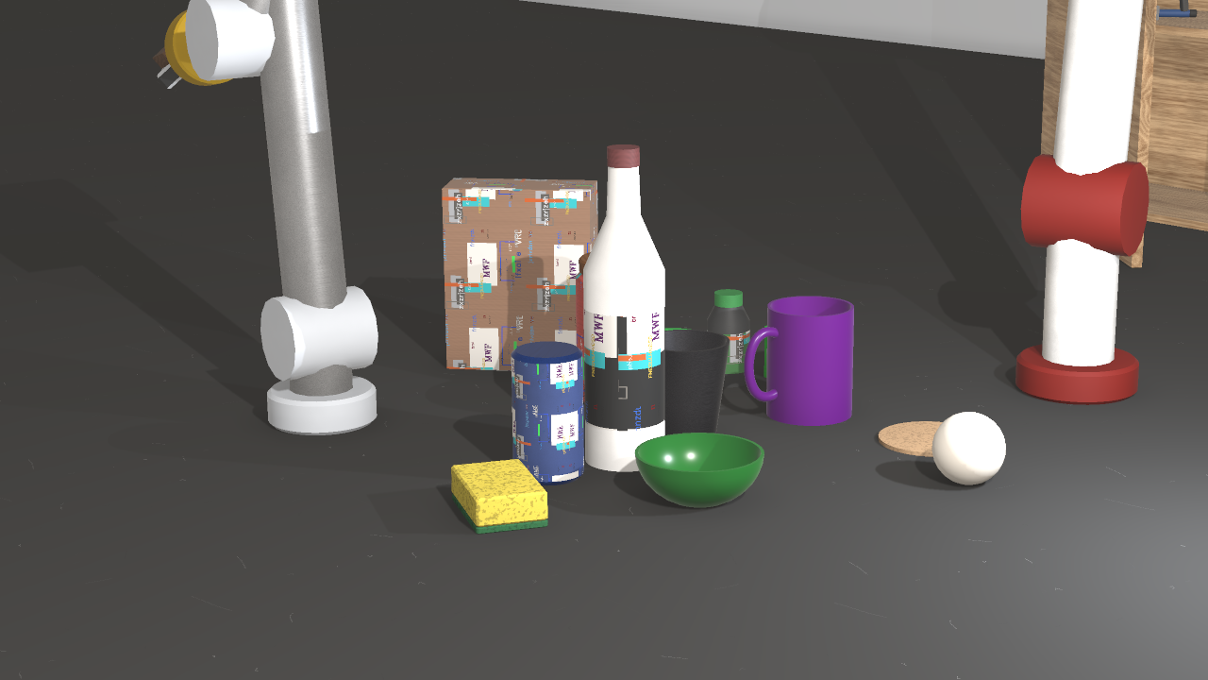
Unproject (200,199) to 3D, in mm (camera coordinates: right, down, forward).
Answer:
(-619, -215, 3329)

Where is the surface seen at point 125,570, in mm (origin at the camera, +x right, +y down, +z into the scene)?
(-395, 191, 1793)

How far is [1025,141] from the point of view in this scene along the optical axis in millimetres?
3781

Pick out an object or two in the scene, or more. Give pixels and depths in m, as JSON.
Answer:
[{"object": "sponge", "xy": [499, 496], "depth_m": 1.869}, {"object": "cup", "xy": [694, 380], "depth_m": 2.097}]

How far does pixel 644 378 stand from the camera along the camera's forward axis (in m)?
2.02

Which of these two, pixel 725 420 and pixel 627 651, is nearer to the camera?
pixel 627 651

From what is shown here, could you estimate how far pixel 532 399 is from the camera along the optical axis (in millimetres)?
1974

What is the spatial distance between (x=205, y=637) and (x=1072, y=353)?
1.01 metres

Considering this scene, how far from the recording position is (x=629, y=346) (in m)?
2.00

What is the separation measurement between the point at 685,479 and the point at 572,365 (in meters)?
0.16

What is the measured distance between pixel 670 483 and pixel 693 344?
290mm

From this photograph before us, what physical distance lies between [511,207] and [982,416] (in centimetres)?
60.7

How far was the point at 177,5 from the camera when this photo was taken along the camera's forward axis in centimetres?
605.5

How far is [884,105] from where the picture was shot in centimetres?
418.8

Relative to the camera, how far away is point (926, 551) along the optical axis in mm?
1823

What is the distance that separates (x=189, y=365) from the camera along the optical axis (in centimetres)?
240.6

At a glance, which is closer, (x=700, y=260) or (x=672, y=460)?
(x=672, y=460)

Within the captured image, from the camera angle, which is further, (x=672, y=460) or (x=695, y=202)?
(x=695, y=202)
